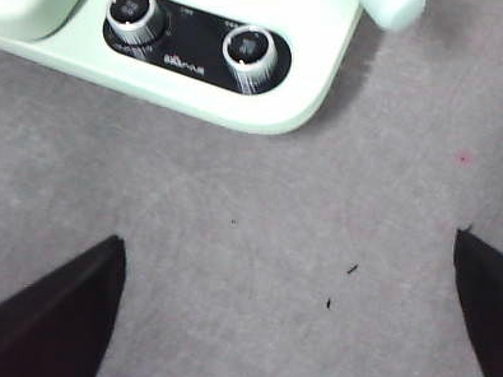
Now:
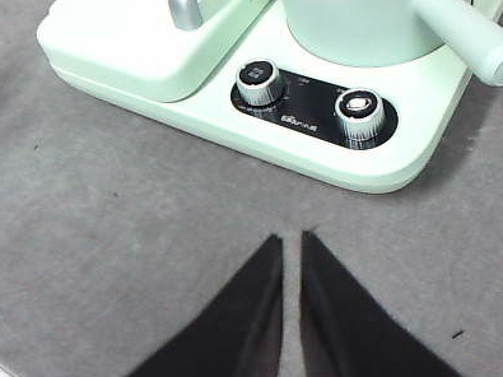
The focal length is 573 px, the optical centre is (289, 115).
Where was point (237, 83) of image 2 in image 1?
[108, 19]
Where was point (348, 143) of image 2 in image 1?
[239, 88]
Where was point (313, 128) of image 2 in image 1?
[201, 70]
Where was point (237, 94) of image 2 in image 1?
[110, 31]
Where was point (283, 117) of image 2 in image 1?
[166, 58]
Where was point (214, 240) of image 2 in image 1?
[103, 189]
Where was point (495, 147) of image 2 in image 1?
[391, 72]
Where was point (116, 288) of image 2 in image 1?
out of view
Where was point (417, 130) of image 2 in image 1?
[311, 70]
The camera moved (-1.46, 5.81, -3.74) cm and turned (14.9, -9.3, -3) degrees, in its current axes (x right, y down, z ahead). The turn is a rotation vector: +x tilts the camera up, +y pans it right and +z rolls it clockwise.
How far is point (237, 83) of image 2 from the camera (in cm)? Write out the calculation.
Match in image 1: (108, 19)
Lens distortion: small
Corrected for the turn = (108, 19) rotated by (-14.9, 9.3, 3) degrees = (209, 164)
Disparity in y = 164 - 83 = 81 px
Pixels from centre = 164 - 115 = 49 px
Depth = (focal length * move down - pixels from centre * move ahead) / disparity = (573 * 5.81 - 49 * (-3.74)) / 81 = (3329.13 - (-183.26)) / 81 = 3512.39 / 81 = 43.4 cm
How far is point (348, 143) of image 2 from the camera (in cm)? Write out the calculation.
Match in image 1: (239, 88)
Lens distortion: small
Corrected for the turn = (239, 88) rotated by (-14.9, 9.3, 3) degrees = (330, 239)
Disparity in y = 239 - 143 = 96 px
Pixels from centre = 239 - 115 = 124 px
Depth = (focal length * move down - pixels from centre * move ahead) / disparity = (573 * 5.81 - 124 * (-3.74)) / 96 = (3329.13 - (-463.76)) / 96 = 3792.89 / 96 = 39.5 cm
